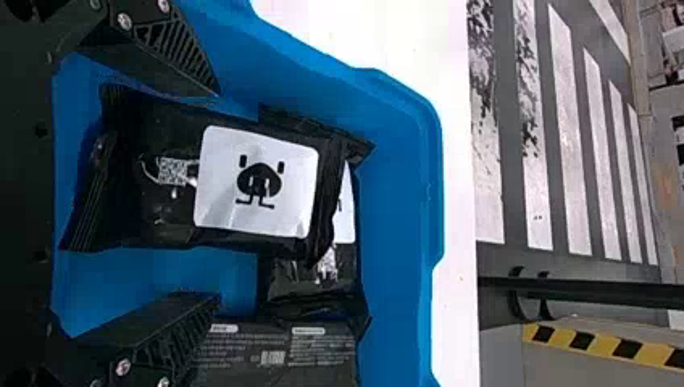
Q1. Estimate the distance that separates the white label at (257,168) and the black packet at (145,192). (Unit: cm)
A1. 5.6 centimetres

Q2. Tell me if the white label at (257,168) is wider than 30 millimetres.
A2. yes

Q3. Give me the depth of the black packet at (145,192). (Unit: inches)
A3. 6.7 inches

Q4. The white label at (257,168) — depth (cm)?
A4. 19.4 centimetres

